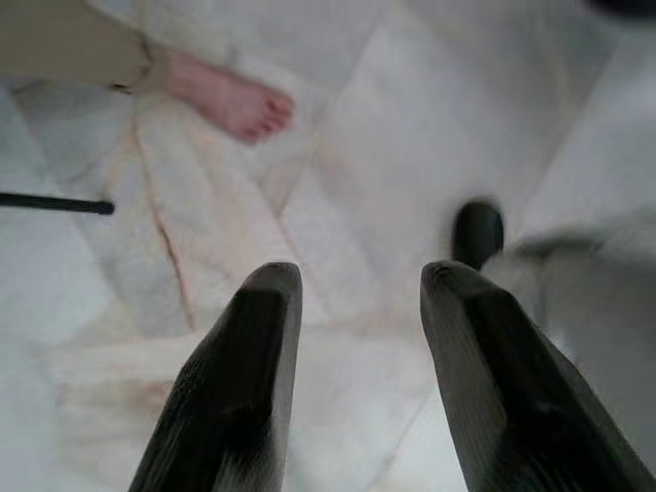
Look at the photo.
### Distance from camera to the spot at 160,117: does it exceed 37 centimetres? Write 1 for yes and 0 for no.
1

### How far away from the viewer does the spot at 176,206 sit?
71.5 centimetres

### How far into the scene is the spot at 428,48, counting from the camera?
63.6 centimetres

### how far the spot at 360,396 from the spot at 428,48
55.1 centimetres

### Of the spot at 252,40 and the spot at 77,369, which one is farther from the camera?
the spot at 77,369

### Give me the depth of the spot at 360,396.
67.0 centimetres

